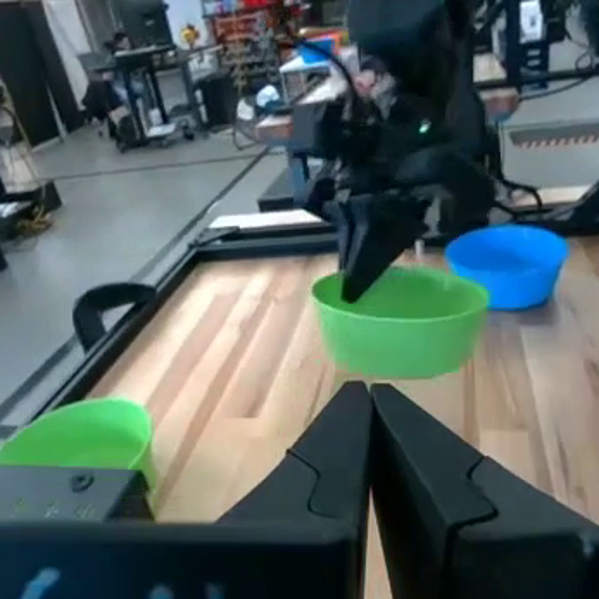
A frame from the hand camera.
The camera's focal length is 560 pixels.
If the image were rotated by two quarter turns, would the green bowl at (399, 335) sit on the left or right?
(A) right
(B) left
B

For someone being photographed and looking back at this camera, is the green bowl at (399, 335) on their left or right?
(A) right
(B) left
B

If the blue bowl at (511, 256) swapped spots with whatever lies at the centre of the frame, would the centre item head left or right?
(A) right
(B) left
A

